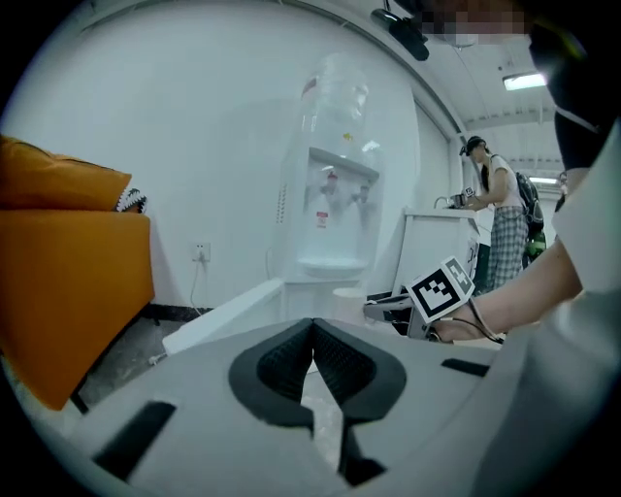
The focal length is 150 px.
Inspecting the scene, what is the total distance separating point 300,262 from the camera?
36.3cm

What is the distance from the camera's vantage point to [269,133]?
0.597 meters

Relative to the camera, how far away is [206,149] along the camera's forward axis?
0.506 meters

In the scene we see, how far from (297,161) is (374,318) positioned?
39.5 centimetres

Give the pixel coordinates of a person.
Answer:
(498, 209)

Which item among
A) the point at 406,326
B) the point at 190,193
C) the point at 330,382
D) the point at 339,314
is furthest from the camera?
the point at 190,193

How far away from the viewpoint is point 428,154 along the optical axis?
1310 millimetres

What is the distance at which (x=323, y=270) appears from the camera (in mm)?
368

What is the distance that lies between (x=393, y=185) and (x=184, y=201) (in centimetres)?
127.6

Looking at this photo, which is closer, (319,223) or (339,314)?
(339,314)

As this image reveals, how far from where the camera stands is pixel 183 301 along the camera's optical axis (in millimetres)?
574

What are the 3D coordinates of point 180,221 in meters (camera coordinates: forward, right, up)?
(0.523, -0.574, 0.115)

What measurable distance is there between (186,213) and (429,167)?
2263 millimetres

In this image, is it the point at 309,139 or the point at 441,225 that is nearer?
the point at 309,139

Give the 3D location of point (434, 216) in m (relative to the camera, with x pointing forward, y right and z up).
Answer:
(0.839, 0.872, 0.215)

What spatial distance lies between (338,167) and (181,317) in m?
0.978

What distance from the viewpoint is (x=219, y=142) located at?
52.3 cm

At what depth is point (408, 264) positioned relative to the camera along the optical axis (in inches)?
40.41
